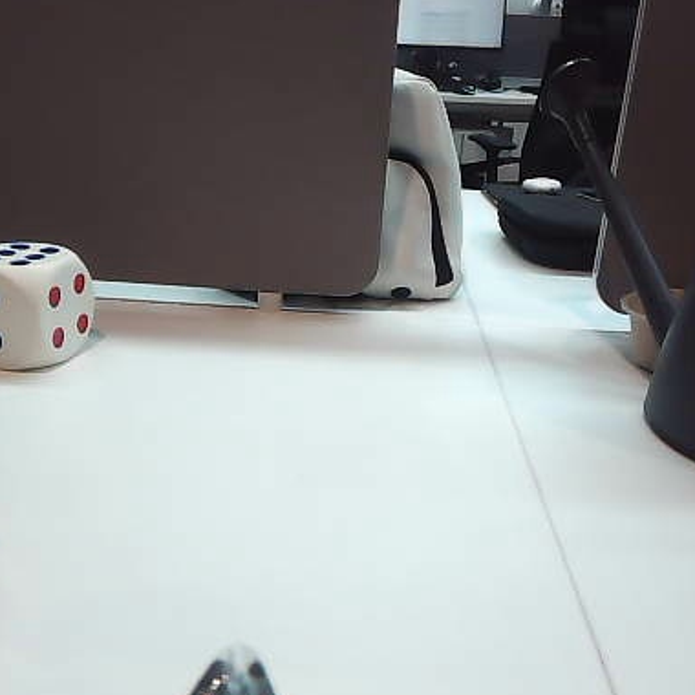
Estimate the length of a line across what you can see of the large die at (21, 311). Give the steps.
Real size ≈ 10.4 cm
Endpoints: (21, 242), (21, 370)
Apparent size = 370 - 242 = 128 px
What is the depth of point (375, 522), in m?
0.466
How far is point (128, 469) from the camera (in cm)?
50.6
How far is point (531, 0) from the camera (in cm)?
415.9
